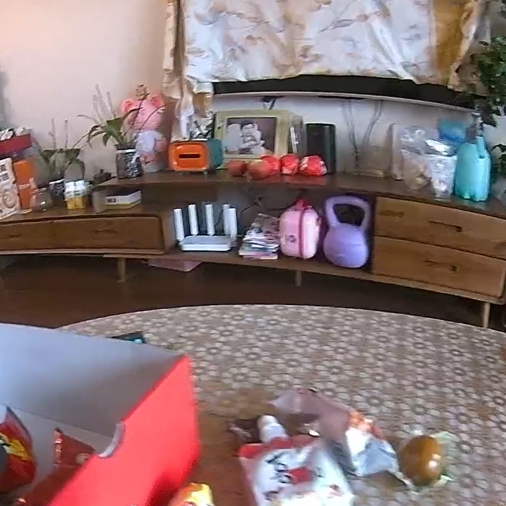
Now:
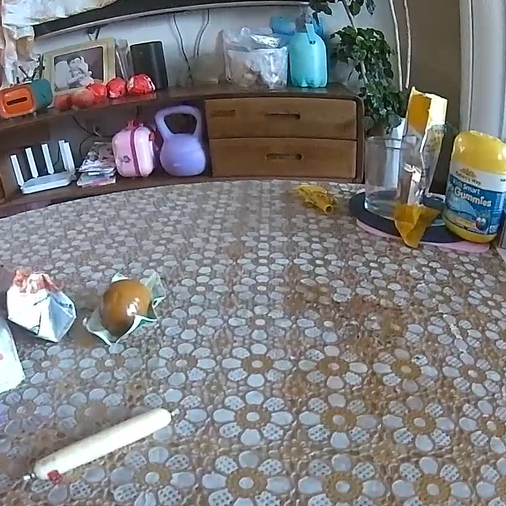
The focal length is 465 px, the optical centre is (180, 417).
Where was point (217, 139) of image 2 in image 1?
[382, 237]
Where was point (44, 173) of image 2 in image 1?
[204, 233]
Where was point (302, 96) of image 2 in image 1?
[465, 209]
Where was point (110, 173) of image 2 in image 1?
[273, 249]
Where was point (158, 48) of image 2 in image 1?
[331, 131]
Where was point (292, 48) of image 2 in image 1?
[460, 158]
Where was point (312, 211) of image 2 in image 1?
out of view
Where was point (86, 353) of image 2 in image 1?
[389, 494]
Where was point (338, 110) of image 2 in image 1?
[497, 229]
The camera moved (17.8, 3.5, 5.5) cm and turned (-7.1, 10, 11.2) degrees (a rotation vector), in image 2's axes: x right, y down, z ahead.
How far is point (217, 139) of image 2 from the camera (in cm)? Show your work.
In image 1: (382, 237)
Lens distortion: too large to triangulate
Depth by eye ~ 135.8 cm
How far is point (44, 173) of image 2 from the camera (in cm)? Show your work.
In image 1: (204, 233)
Lens distortion: too large to triangulate
Depth by eye ~ 169.4 cm
